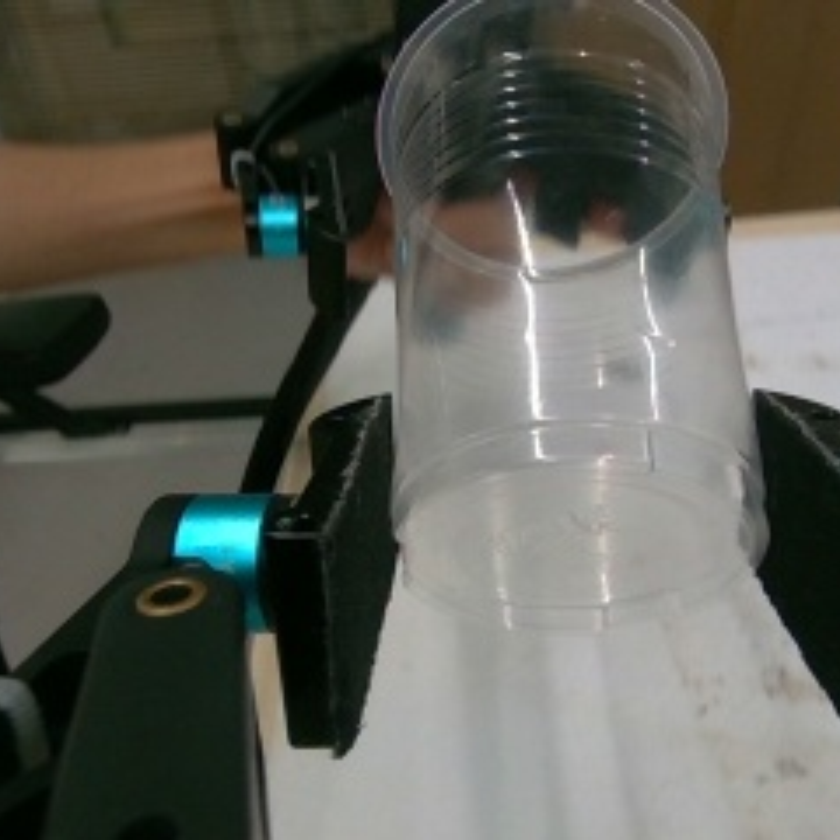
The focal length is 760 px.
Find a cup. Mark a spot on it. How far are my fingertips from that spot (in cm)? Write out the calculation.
Where the fingertips would meet: pixel (553, 463), depth ~ 11.2 cm
Cup: pixel (579, 467), depth ~ 8.2 cm
Forward = object depth - fingertip depth = 8.2 - 11.2 = -3.0 cm
Right of the fingertips ~ 0.0 cm
Down from the fingertips ~ -0.1 cm
Distance = sqrt(forward**2 + right**2 + down**2) = sqrt((-3.0)**2 + 0.0**2 + (-0.1)**2) = 3.0 cm
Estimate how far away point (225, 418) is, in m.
1.56
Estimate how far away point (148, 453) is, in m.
1.46
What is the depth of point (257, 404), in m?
1.58
